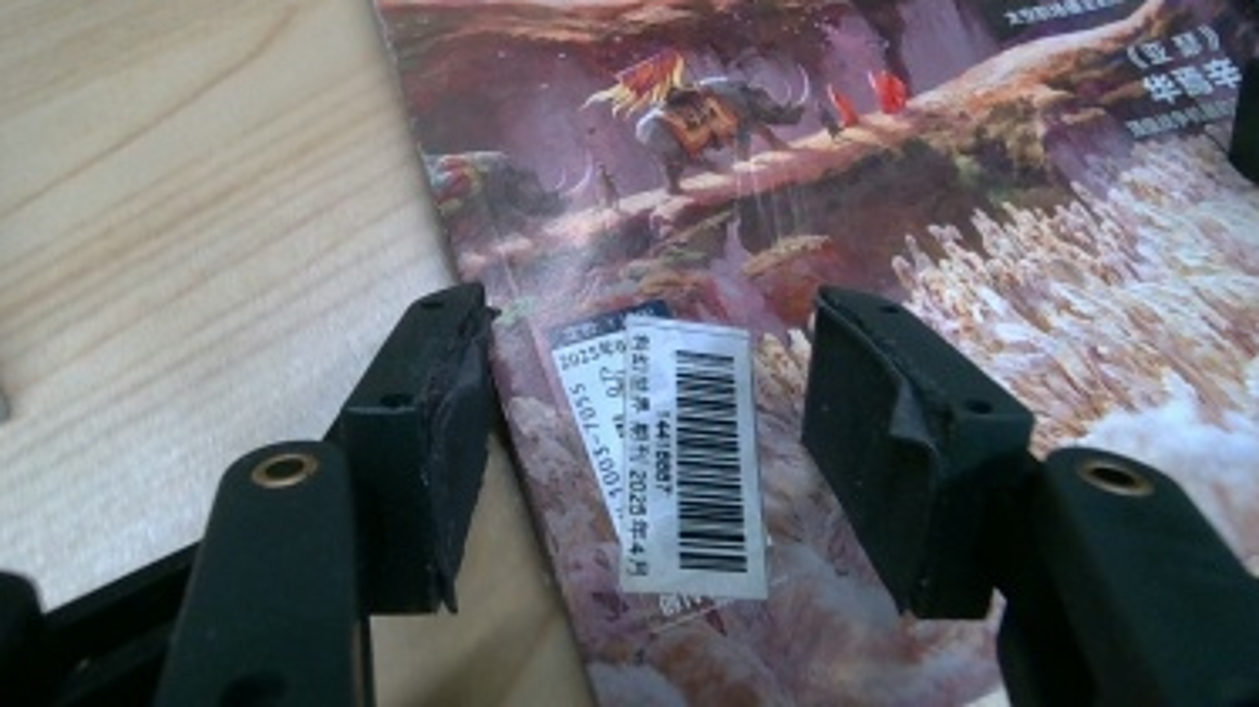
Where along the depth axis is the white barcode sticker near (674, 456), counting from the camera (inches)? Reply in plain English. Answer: It's about 3.7in away.
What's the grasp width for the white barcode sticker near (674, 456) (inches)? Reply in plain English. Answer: I'd put it at 0.7in.
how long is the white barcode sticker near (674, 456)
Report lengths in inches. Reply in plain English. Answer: Around 1.5in long.
